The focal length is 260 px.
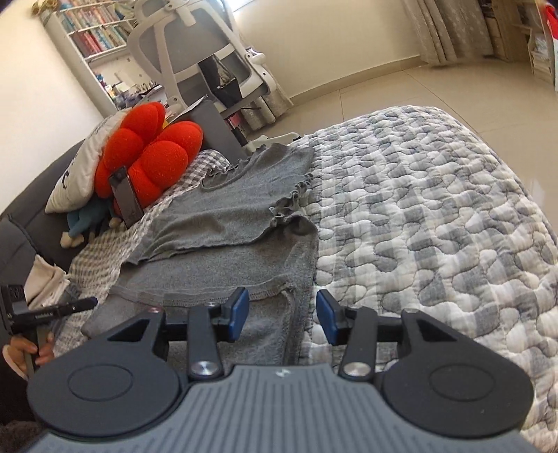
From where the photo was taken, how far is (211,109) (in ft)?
2.973

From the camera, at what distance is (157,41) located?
0.762 meters

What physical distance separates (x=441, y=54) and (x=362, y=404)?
2.204m

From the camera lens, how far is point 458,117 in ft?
3.058

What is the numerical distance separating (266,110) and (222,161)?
1.327 metres

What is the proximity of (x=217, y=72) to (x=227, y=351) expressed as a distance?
44.77 inches

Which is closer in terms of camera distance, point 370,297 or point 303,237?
point 370,297

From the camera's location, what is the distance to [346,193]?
25.7 cm

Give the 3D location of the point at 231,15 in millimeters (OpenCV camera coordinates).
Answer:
(-233, -1007, 882)

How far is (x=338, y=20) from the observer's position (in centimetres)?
153.1

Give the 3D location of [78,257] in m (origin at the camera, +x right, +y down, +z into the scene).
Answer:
(-0.682, 0.088, 0.678)

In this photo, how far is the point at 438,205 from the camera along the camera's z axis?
0.187m

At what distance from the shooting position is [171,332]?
0.263ft

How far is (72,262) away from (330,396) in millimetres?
964

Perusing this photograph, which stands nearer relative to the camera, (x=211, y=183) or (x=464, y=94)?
(x=211, y=183)

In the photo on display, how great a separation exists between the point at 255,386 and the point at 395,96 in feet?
5.785

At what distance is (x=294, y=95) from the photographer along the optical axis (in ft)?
6.703

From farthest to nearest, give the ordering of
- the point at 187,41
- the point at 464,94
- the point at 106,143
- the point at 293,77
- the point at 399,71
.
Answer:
the point at 293,77, the point at 399,71, the point at 464,94, the point at 187,41, the point at 106,143

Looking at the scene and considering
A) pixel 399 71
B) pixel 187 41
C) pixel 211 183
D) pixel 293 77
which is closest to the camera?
pixel 211 183

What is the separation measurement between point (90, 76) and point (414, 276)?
1841mm

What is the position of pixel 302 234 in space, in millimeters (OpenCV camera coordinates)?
(19, 3, 234)

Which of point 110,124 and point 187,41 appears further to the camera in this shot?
point 187,41

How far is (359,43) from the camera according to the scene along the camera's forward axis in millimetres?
1634
